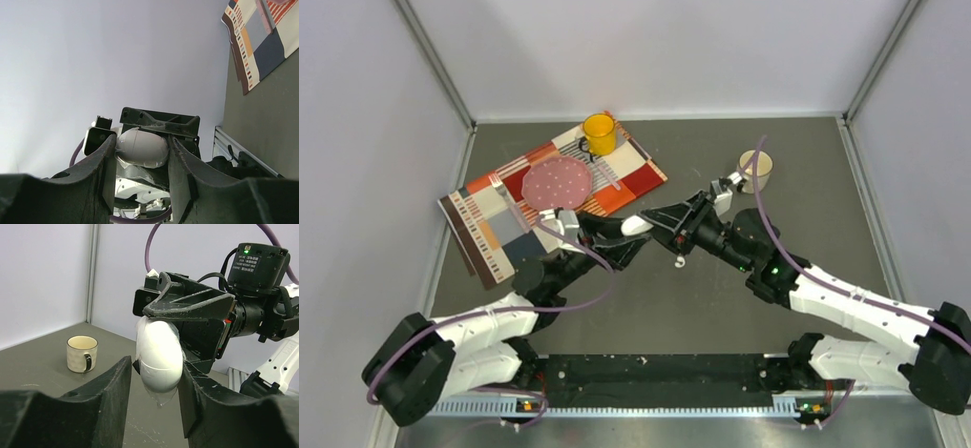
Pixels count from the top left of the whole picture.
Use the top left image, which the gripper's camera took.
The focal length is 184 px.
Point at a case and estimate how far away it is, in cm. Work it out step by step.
Pixel: (141, 147)
Edges: (141, 165), (142, 131)
Apparent span = √((142 - 141)² + (165 - 131)²) = 34 px
Real span ≈ 2.4 cm
Depth = focal length · real span / apparent span = 184 · 2.4 / 34 = 13.0 cm
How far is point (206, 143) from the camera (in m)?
0.780
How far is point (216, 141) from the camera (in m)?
0.754
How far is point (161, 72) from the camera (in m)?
0.701
